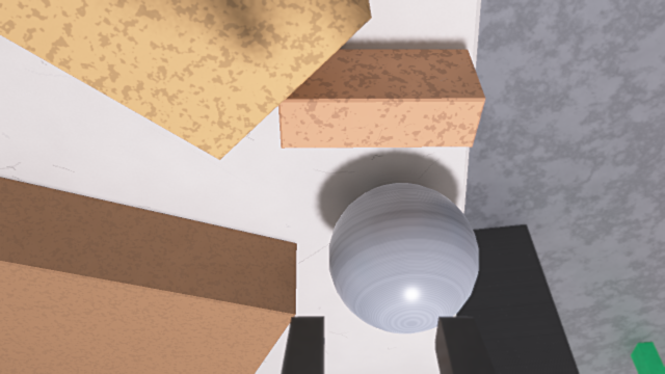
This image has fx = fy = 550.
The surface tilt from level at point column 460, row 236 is 77°.
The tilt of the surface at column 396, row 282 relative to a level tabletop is 37°.
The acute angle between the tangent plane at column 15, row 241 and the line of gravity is 0°.
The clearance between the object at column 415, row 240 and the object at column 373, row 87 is 1.2 inches.
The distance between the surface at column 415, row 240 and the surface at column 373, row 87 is 2.5 inches.
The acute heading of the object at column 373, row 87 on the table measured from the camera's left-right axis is 1°.
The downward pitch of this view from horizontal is 43°.
